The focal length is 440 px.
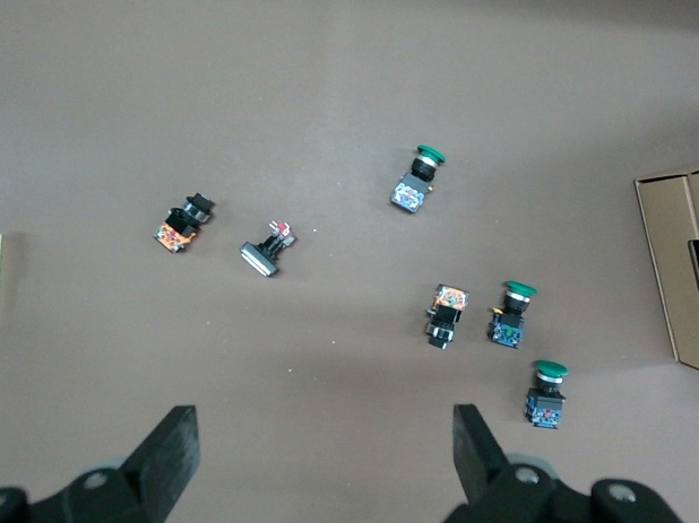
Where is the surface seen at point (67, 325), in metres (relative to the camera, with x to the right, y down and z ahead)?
(-0.364, 0.083, 0.564)

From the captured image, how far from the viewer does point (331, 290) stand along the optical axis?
553mm

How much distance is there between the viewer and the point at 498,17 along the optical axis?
0.533 m

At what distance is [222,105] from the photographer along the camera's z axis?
54.5 cm

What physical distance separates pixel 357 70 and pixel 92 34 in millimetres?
335

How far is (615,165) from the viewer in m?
0.538

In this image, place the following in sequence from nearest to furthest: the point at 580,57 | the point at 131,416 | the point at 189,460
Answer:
the point at 189,460
the point at 580,57
the point at 131,416

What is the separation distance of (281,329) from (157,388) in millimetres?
178

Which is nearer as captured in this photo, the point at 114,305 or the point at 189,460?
the point at 189,460

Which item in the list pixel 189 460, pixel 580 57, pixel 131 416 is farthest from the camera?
pixel 131 416

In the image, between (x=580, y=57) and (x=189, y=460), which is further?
(x=580, y=57)

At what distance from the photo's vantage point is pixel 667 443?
1.816ft

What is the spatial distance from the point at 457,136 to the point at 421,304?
215 mm

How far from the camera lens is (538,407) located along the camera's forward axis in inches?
20.78

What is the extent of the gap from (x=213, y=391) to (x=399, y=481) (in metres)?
0.268

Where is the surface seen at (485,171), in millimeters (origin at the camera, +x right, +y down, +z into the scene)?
(170, -113, 542)

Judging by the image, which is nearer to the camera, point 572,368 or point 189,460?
point 189,460

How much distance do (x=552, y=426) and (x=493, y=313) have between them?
0.154 metres

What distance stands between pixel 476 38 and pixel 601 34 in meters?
0.153

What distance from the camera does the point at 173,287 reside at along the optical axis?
557mm

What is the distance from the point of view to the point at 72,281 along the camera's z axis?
22.07 inches

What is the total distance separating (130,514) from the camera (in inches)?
3.52

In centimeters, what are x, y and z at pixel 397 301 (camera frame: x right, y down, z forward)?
(6.1, 5.0, 55.2)
